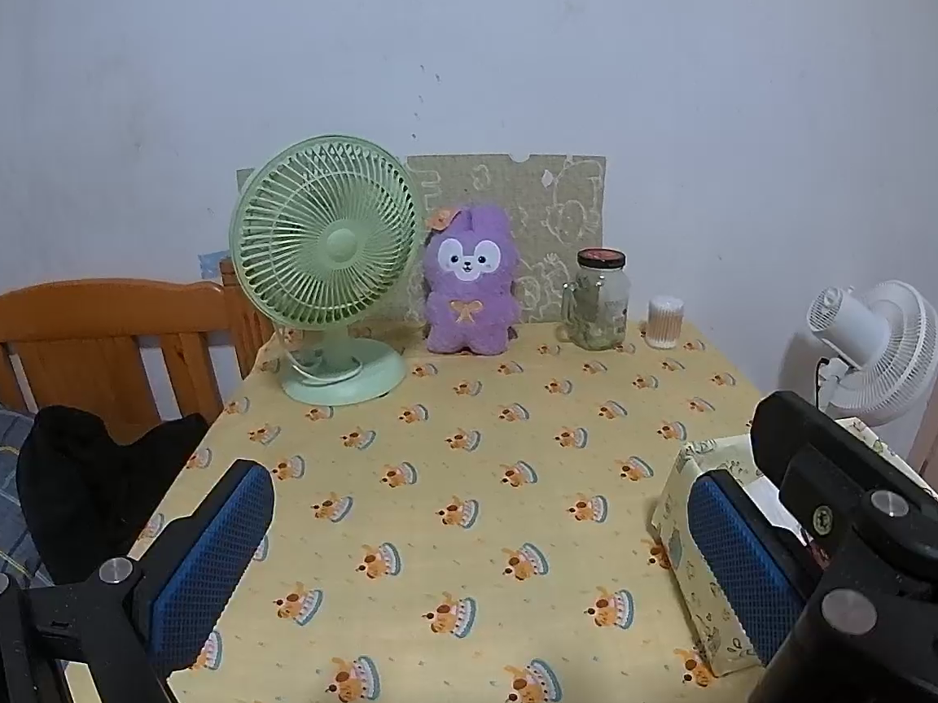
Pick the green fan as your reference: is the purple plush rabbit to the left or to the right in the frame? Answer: Right.
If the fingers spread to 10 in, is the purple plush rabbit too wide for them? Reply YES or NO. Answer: NO.
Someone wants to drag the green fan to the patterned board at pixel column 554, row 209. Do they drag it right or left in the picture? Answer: Right.
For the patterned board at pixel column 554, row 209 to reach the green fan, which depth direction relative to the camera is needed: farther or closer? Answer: Closer.
